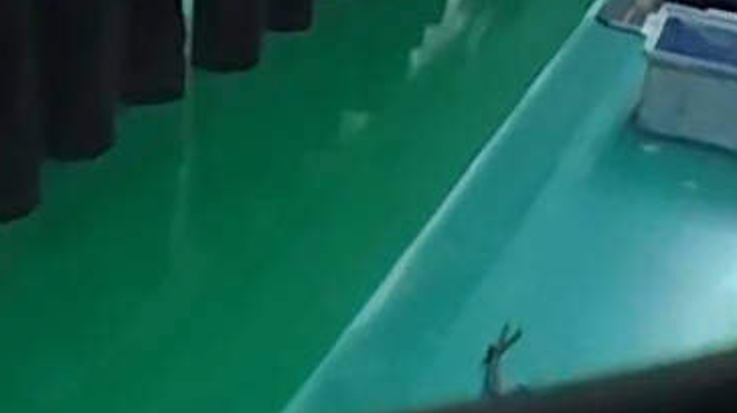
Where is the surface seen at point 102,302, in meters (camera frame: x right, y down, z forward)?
(-0.193, 0.069, 0.950)

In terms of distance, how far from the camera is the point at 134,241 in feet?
3.17

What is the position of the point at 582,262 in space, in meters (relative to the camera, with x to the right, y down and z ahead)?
(0.135, 0.035, 0.802)

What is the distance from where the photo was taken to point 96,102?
0.92m

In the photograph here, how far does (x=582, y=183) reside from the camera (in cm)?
87.2

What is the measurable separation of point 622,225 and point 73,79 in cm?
38.7

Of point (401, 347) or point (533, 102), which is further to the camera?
point (533, 102)

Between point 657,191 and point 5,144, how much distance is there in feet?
1.45

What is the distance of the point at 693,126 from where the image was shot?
3.215ft

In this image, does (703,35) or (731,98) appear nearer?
(731,98)

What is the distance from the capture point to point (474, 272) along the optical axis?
0.77m

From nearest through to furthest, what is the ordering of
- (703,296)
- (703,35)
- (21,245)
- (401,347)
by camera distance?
(401,347)
(703,296)
(21,245)
(703,35)

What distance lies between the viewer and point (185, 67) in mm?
1003

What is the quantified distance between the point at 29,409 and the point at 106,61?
24.9 cm

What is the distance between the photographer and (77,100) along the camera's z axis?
2.965ft

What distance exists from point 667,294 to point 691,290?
1.7 centimetres

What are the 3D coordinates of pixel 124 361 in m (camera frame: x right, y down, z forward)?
(-0.179, 0.114, 0.965)

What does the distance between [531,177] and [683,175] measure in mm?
156

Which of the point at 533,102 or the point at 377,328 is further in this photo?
the point at 533,102

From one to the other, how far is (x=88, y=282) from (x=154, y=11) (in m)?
0.20

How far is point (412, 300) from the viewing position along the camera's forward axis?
722 mm

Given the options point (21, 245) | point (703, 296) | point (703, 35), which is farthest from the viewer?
point (703, 35)

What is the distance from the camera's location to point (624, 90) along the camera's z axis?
3.292 ft
